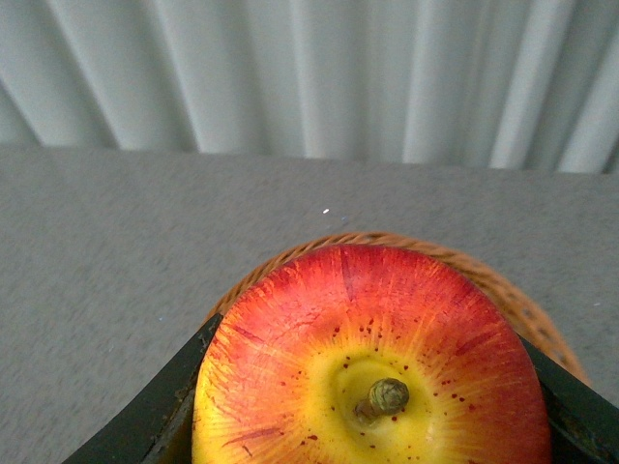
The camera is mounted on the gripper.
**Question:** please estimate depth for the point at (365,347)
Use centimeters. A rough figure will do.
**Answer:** It's roughly 7 cm from the lens.

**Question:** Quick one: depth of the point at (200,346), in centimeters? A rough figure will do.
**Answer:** 8 cm from the camera.

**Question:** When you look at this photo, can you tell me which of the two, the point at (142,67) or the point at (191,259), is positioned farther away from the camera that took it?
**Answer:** the point at (142,67)

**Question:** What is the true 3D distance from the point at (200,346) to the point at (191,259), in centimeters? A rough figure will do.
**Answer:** Best guess: 35 cm.

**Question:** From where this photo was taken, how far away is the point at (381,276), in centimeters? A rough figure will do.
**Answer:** I'd estimate 7 cm.

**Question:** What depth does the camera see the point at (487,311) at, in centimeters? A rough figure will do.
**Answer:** 7 cm, roughly.

